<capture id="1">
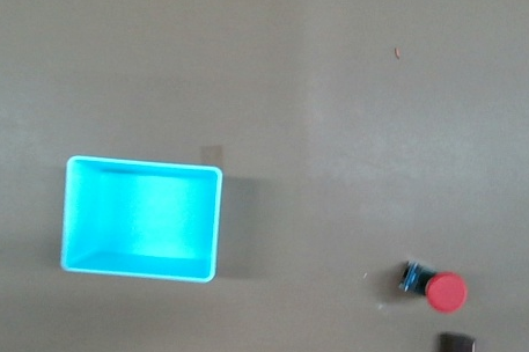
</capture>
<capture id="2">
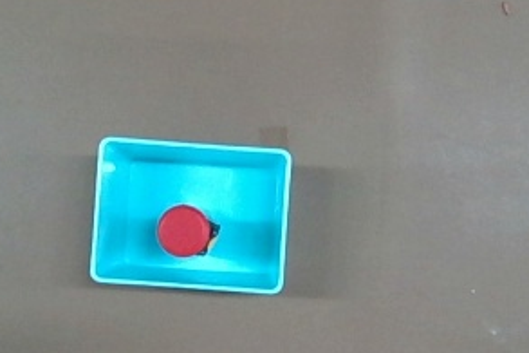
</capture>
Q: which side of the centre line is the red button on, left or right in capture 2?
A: left
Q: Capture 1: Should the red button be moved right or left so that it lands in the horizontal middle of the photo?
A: left
